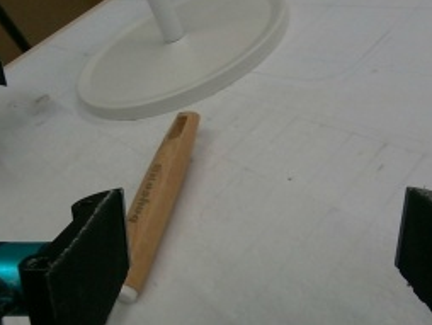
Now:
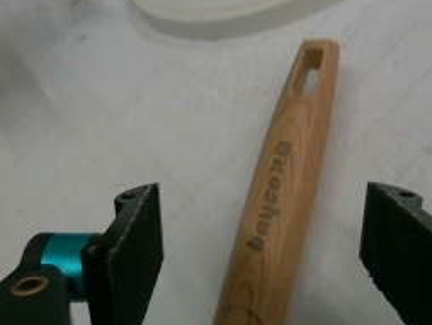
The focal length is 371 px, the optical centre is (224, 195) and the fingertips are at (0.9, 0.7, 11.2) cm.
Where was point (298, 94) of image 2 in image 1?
[170, 139]
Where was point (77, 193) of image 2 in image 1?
[22, 221]
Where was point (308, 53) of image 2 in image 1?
[180, 119]
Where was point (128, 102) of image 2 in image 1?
[68, 161]
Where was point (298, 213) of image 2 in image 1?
[162, 202]
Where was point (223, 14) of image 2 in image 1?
[138, 103]
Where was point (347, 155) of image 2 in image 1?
[203, 178]
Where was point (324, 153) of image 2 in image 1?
[185, 174]
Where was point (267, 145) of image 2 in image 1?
[149, 168]
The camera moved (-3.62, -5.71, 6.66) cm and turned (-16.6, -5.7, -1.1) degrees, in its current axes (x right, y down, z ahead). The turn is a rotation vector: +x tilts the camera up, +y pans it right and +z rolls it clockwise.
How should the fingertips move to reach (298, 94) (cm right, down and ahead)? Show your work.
Same point in image 1: (170, 139)
Lens distortion: small
With the camera's turn undone = (170, 139) rotated by (16.6, 5.7, 1.1) degrees = (207, 21)
Shift in x = 207 − 298 = -91 px
Pixels from centre = 207 − 224 = -17 px
Depth = (focal length × move right − pixels from centre × move ahead) / shift = (371 × (-3.62) − (-17) × 6.66) / (-91) = (-1343.02 − (-113.22)) / (-91) = -1229.8 / (-91) = 13.5 cm
Right of the camera = (x − centre x) × depth / focal length = (298 − 224) × 13.5 / 371 = 2.7 cm
Down from the camera = (y − centre y) × depth / focal length = (94 − 195) × 13.5 / 371 = -3.7 cm
From the fingertips = (right, down, depth) − fingertips = (2.7, -3.7, 13.5) − (0.9, 0.7, 11.2) = (1.8, -4.4, 2.3) cm
Would the fingertips close on that exact spot? no
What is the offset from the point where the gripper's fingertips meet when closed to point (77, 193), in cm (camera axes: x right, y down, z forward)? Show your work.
Same point in image 1: (22, 221)
Lens distortion: small
With the camera's turn undone = (22, 221) rotated by (16.6, 5.7, 1.1) degrees = (64, 110)
Shift in y = 110 − 193 = -83 px
Pixels from centre = 110 − 195 = -85 px
Depth = (focal length × move down − pixels from centre × move ahead) / shift = (371 × (-5.71) − (-85) × 6.66) / (-83) = (-2118.41 − (-566.1)) / (-83) = -1552.31 / (-83) = 18.7 cm
Right of the camera = (x − centre x) × depth / focal length = (77 − 224) × 18.7 / 371 = -7.4 cm
Down from the camera = (y − centre y) × depth / focal length = (193 − 195) × 18.7 / 371 = -0.1 cm
From the fingertips = (right, down, depth) − fingertips = (-7.4, -0.1, 18.7) − (0.9, 0.7, 11.2) = (-8.3, -0.8, 7.5) cm
Would the fingertips close on that exact spot? no
